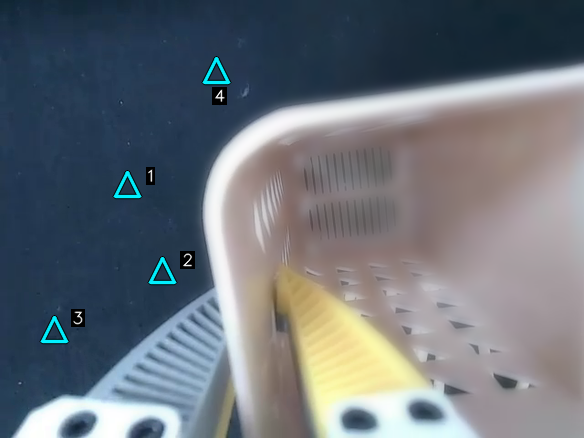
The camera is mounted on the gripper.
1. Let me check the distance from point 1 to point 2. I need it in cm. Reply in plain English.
That's roughly 4.8 centimetres.
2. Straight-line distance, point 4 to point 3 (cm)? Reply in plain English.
Roughly 15.8 centimetres.
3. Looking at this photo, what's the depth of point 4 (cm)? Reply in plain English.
20.6 centimetres.
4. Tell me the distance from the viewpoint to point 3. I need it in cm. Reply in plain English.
Maybe 22.0 centimetres.
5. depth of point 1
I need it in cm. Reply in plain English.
About 21.2 centimetres.
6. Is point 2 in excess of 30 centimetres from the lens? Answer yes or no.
no
